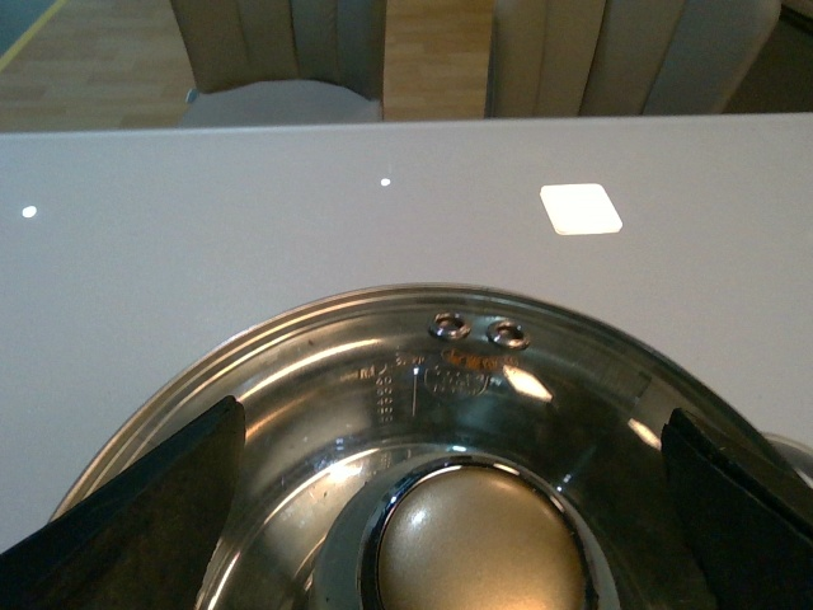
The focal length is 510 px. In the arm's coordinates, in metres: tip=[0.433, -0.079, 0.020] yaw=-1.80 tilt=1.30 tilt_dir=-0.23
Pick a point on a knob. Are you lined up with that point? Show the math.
Knob: at (477, 545)
Where the gripper would land if lowered straight down: (446, 436)
Error right in the picture: about 0.004 m
Error up in the picture: about -0.023 m
Picture right, in the arm's axes = (cos(yaw), sin(yaw)) = (cos(-1.80), sin(-1.80)) = (-0.227, -0.974)
Picture up, in the arm's axes = (-sin(yaw), cos(yaw)) = (0.974, -0.227)
Move = error right * picture right + error up * picture up = 0.004 * (-0.227, -0.974) + (-0.023) * (0.974, -0.227) = (-0.023, 0.001) m
New position = tip + move = (0.433, -0.079) + (-0.023, 0.001) = (0.410, -0.078) m
Length of the move = sqrt((-0.023)^2 + 0.001^2) = 0.023 m
Lined up (within 0.02 m)? 0.023 >= 0.02, so no
